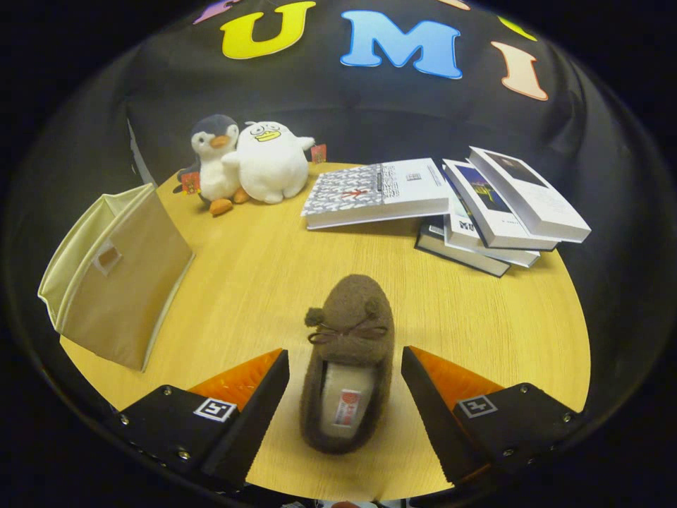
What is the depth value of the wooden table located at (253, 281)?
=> 33.2 cm from the camera.
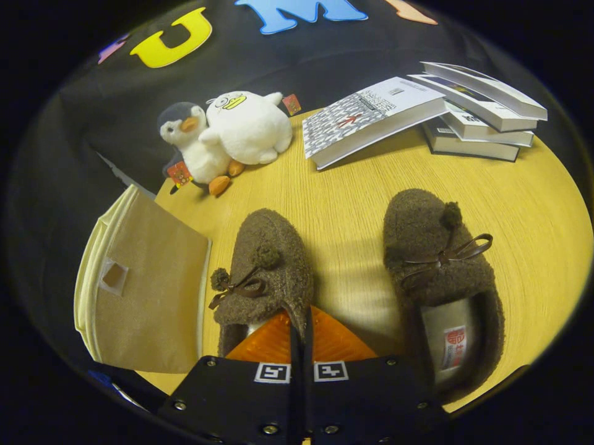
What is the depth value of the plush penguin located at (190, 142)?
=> 33.3 cm from the camera.
